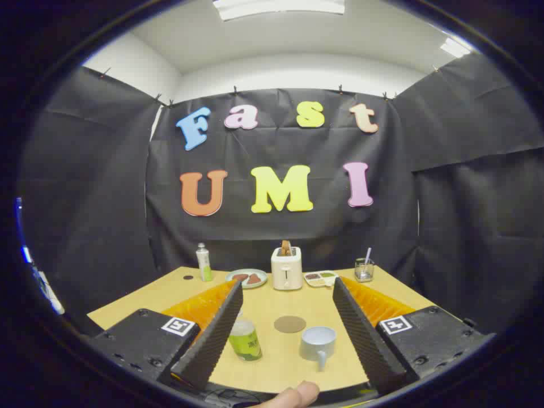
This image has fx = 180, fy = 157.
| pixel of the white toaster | (286, 267) |
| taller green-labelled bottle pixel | (204, 262) |
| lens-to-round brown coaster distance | 436 millimetres |
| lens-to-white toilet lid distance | Not found |
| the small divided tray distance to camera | 768 millimetres |
